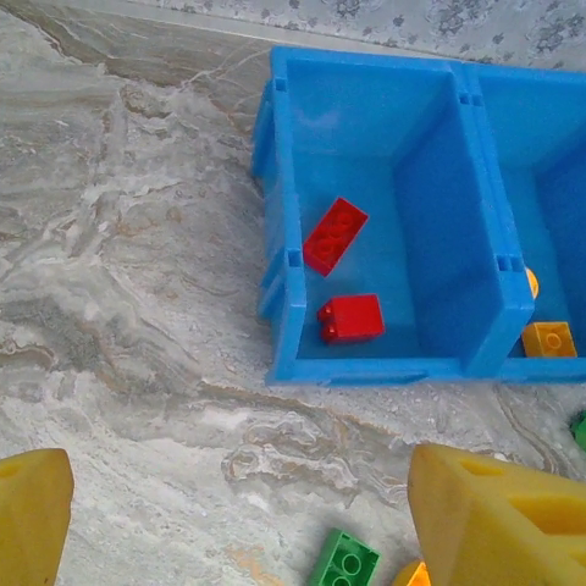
Under 10 centimeters from my fingertips to the red brick near (350,318)? Answer yes or no.
Answer: no
